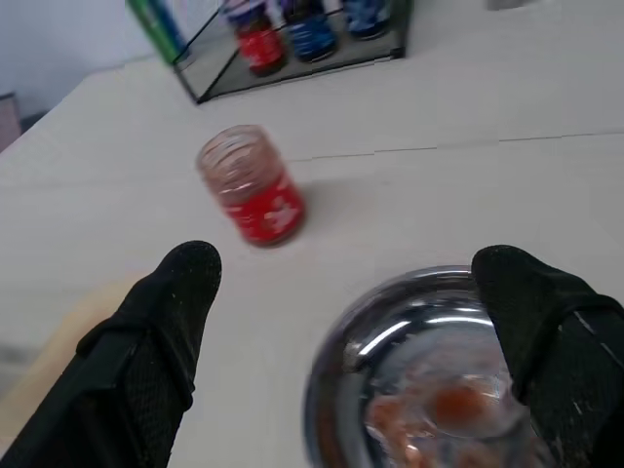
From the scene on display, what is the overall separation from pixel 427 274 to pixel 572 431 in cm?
16.2

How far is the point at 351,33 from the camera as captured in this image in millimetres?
491

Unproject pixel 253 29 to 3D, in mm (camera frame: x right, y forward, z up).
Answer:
(-72, 484, 261)

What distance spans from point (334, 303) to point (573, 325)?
0.632 feet

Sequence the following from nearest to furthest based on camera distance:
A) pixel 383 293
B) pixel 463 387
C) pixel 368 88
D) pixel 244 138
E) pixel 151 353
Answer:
pixel 151 353
pixel 463 387
pixel 383 293
pixel 244 138
pixel 368 88

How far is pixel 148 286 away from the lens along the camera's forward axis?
0.078 meters

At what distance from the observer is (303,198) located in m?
0.332

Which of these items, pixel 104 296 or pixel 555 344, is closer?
pixel 555 344

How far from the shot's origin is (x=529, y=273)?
8.1 centimetres

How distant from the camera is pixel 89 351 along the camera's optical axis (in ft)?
0.210

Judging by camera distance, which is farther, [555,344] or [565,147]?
[565,147]

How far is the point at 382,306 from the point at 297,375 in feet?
0.215

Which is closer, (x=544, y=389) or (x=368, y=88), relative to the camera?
(x=544, y=389)

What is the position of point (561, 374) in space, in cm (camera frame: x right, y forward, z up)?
(4.5, 6.8, -2.5)

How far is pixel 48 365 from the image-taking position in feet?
0.965

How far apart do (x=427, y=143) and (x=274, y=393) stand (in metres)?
0.232

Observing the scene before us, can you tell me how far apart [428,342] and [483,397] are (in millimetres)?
38

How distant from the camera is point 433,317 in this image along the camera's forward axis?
0.218m

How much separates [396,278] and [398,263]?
0.027 m

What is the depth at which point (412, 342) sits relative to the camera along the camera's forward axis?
213 millimetres

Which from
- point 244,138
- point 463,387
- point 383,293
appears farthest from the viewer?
point 244,138

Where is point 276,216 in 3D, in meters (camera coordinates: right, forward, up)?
(-0.025, 0.295, 0.013)

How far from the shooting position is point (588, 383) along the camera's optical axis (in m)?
0.061
